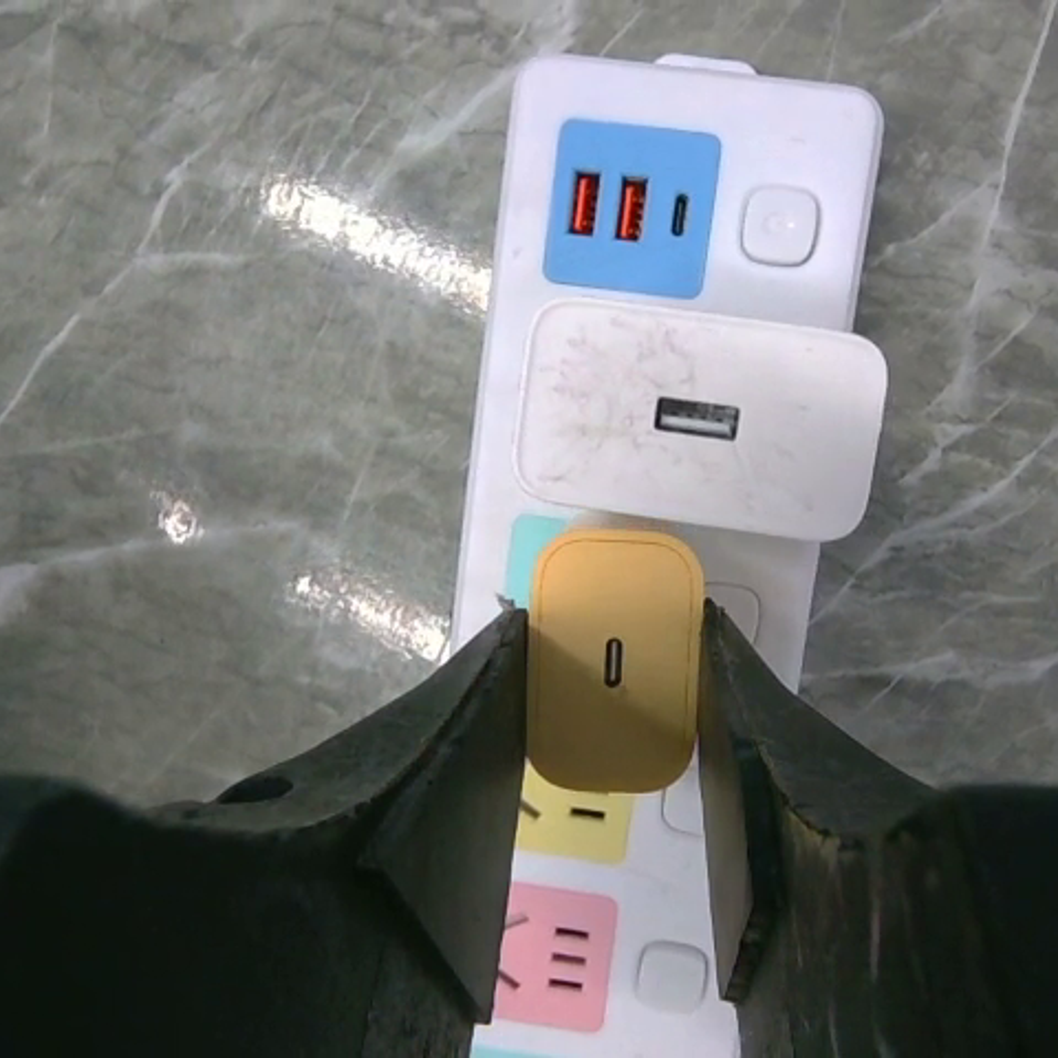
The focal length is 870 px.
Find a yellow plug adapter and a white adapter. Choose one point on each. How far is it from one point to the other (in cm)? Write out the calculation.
Yellow plug adapter: at (618, 594), depth ≈ 13.5 cm
White adapter: at (657, 413), depth ≈ 13.0 cm
Difference across the image ≈ 2.8 cm
Depth difference = 13.5 - 13.0 = 0.5 cm
Distance = √(difference across the image² + depth difference²) = √(2.8² + 0.5²) = 2.8 cm
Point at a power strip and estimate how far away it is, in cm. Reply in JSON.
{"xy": [702, 186], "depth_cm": 18.0}
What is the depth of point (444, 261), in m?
0.215
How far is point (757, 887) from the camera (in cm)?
7.5
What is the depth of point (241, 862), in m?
0.048
